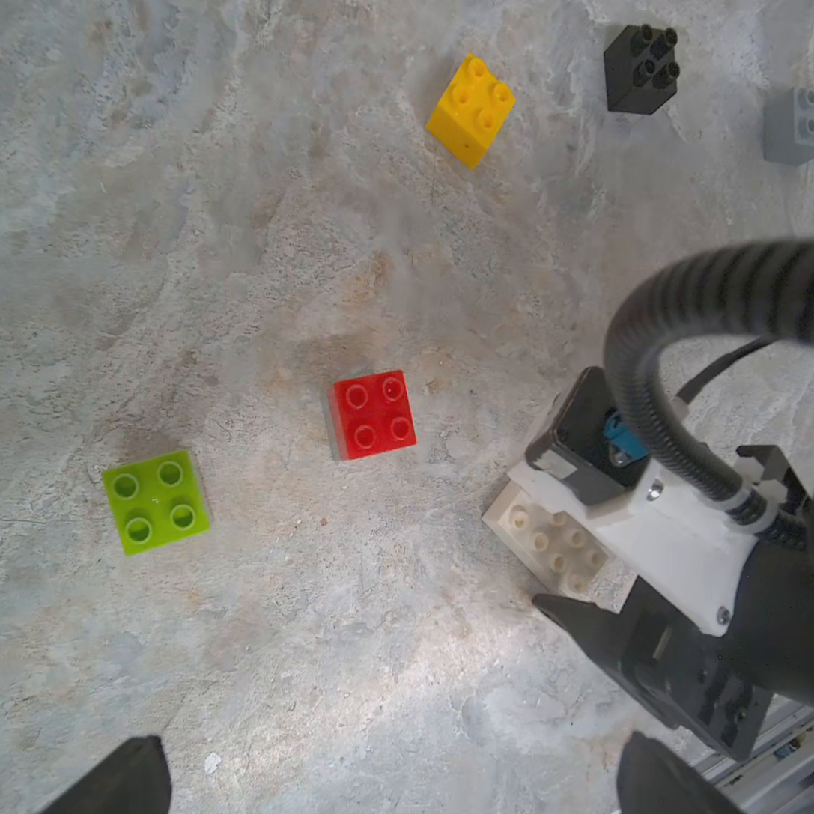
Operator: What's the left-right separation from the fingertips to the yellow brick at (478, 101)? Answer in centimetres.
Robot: 4.0 centimetres right, approximately.
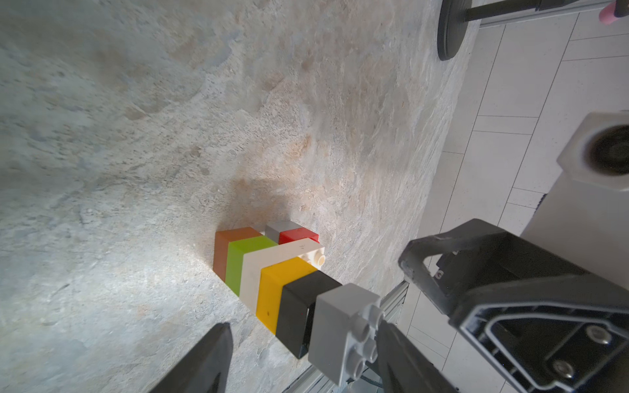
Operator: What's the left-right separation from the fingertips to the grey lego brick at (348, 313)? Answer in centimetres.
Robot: 1.9 centimetres right, approximately.
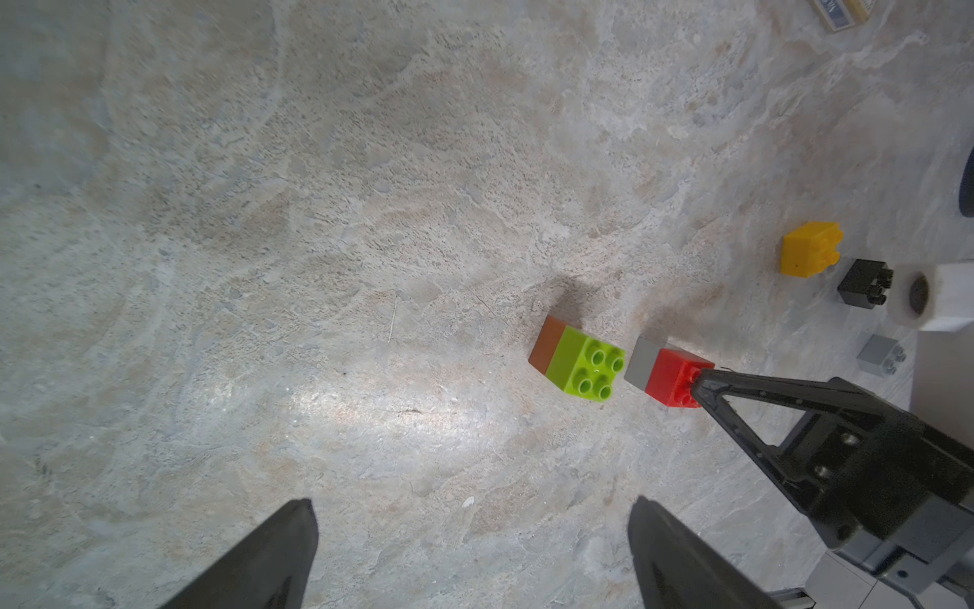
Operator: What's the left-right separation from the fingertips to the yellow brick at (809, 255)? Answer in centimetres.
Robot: 25.7 centimetres right, approximately.
